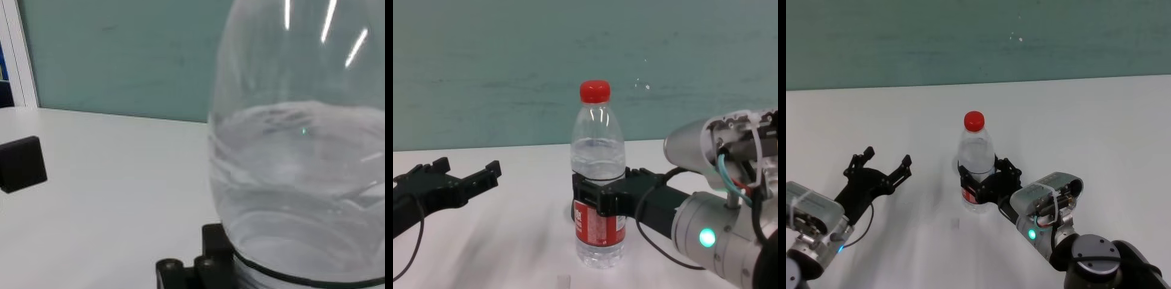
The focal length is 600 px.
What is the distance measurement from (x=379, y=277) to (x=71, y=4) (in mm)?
646

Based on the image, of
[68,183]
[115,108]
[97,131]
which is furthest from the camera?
[115,108]

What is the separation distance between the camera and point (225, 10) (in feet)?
2.088

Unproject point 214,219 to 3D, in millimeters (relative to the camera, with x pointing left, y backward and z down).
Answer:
(-18, -475, 59)

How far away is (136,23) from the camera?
0.698 meters

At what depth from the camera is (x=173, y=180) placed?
55.8 centimetres

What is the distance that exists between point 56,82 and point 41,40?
57 millimetres

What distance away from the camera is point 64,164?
2.038ft

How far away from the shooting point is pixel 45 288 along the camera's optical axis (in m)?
0.403

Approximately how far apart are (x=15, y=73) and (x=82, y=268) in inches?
18.09

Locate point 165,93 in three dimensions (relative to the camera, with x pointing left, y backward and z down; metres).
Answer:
(0.031, -0.713, -0.061)

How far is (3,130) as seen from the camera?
2.476 feet

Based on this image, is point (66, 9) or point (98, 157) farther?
point (66, 9)

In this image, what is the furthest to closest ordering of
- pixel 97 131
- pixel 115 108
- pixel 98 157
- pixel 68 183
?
pixel 115 108
pixel 97 131
pixel 98 157
pixel 68 183

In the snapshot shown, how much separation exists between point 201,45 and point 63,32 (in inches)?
7.77

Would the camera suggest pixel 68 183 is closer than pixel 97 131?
Yes

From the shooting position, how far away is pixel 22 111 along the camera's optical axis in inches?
32.42

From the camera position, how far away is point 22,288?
0.406 m

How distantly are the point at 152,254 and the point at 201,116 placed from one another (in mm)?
292

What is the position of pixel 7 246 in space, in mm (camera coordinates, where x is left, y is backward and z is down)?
(143, -465, 78)

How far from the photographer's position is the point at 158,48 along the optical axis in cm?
69.4

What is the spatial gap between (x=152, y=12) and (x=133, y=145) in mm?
151

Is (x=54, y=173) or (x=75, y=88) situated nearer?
(x=54, y=173)
